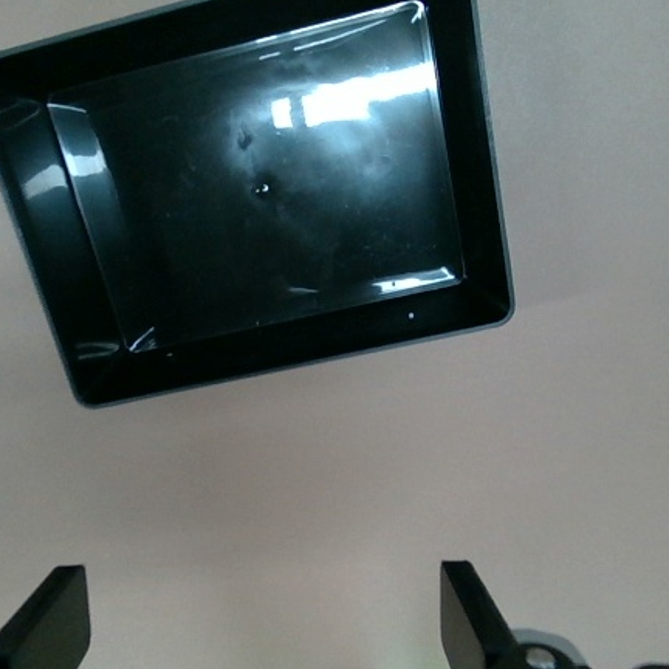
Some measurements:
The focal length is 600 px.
(1) What offset, measured in the gripper's frame, separates the fingertips from the black box at pixel (487, 214)? Report lengths in cm.
Solution: Travel 14.0 cm right, 12.7 cm up and 26.6 cm forward.
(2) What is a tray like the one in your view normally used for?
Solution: Holding or carrying items.
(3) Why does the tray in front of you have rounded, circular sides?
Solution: It doesn't; it's rectangular.
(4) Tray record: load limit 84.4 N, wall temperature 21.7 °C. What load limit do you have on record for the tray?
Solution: The tray's recorded load limit is 84.4 N.
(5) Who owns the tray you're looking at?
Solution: Can't tell from the photo.
